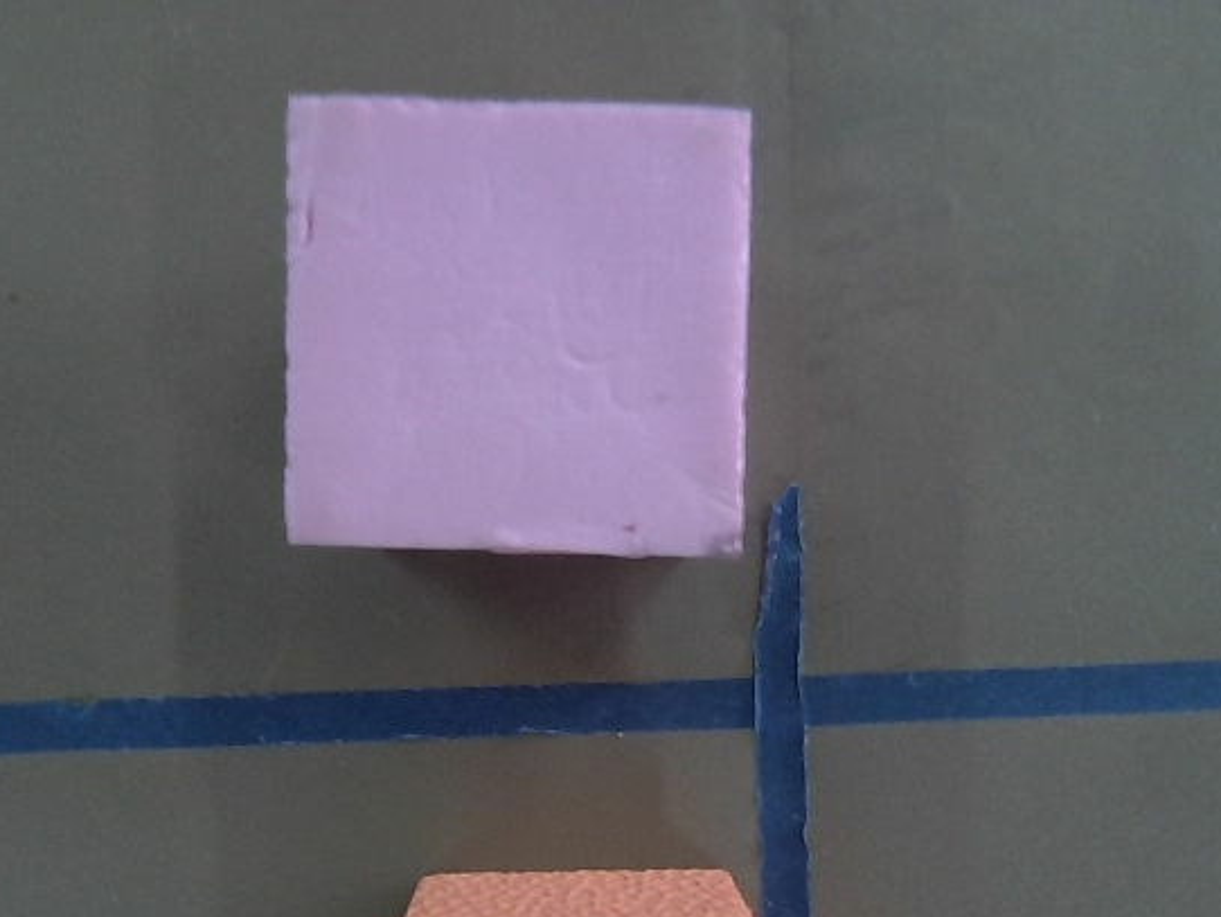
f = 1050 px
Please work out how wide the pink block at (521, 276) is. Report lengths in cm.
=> 6.2 centimeters
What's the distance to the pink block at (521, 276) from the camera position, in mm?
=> 141 millimeters
